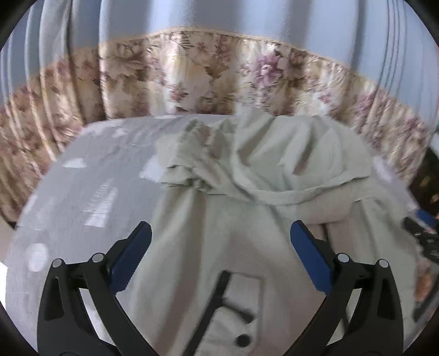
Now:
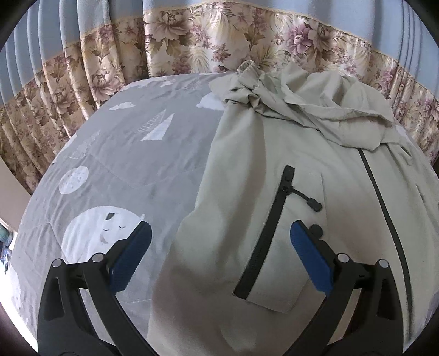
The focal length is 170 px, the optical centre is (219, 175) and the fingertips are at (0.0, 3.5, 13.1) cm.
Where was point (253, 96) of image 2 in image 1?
[194, 178]
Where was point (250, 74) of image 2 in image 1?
[193, 143]
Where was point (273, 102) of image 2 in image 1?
[217, 185]
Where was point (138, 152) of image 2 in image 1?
[82, 241]
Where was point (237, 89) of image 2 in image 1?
[176, 166]
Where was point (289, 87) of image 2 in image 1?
[241, 156]
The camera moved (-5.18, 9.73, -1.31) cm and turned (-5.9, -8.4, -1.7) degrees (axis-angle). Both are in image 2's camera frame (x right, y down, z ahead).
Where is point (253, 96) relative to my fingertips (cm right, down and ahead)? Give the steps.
In image 1: (194, 178)
Lens distortion: too large to triangulate
Depth ≈ 23.0 cm
Right of the camera ≈ 5.1 cm
Down from the camera ≈ -11.8 cm
From the fingertips = (right, down, depth) - fingertips = (5.1, -11.8, 23.0) - (0.0, 3.5, 13.1) = (5.1, -15.3, 9.9) cm
Would the fingertips close on that exact spot? no
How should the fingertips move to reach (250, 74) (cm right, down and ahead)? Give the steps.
In image 1: (193, 143)
Lens distortion: too large to triangulate
Depth ≈ 24.3 cm
Right of the camera ≈ 5.1 cm
Down from the camera ≈ -16.7 cm
From the fingertips = (right, down, depth) - fingertips = (5.1, -16.7, 24.3) - (0.0, 3.5, 13.1) = (5.1, -20.2, 11.2) cm
Would the fingertips close on that exact spot? no
